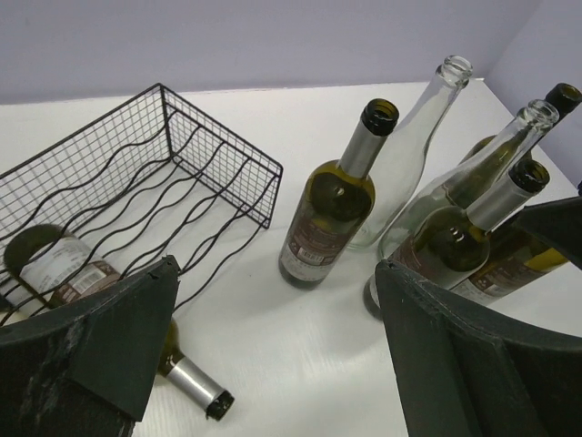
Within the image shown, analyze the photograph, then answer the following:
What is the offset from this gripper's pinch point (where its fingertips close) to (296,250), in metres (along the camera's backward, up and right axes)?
(-0.274, -0.014, 0.011)

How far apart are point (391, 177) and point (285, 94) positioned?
0.39 m

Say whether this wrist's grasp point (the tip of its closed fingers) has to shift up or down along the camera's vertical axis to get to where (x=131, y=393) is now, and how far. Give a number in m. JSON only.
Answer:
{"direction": "down", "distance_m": 0.034}

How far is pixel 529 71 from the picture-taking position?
0.83m

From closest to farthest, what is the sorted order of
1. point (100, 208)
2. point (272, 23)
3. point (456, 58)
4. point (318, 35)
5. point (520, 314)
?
1. point (456, 58)
2. point (100, 208)
3. point (520, 314)
4. point (272, 23)
5. point (318, 35)

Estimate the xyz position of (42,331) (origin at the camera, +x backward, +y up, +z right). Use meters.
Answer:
(-0.077, -0.024, -0.055)

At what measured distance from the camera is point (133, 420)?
11.0cm

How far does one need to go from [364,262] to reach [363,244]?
1.15 inches

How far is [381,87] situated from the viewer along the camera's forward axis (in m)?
0.81

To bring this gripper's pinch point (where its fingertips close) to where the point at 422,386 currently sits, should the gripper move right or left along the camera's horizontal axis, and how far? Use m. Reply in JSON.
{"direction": "right", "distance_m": 0.043}

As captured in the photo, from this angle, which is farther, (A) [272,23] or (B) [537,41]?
(B) [537,41]

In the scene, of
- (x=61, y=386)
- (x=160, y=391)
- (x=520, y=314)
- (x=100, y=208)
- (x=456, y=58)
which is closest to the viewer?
(x=61, y=386)

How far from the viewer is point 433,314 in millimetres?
90

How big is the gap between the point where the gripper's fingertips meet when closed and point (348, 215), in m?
0.21

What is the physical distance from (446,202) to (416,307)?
0.34m

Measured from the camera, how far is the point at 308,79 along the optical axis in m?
0.74

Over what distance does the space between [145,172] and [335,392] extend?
0.42 m

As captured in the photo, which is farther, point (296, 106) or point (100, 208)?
point (296, 106)

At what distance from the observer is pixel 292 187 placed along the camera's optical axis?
1.955 ft

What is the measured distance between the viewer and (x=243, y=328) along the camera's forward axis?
0.46 meters

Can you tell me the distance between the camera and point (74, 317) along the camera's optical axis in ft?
0.29

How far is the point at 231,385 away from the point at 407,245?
0.26m

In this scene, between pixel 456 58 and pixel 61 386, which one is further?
pixel 456 58

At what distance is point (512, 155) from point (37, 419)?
0.40 metres

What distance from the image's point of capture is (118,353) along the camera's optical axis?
10.1 cm

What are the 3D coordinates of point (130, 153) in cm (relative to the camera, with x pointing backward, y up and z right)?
(-56.1, 11.0, -25.8)

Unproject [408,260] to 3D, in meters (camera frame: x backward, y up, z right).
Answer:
(-0.390, -0.042, 0.126)
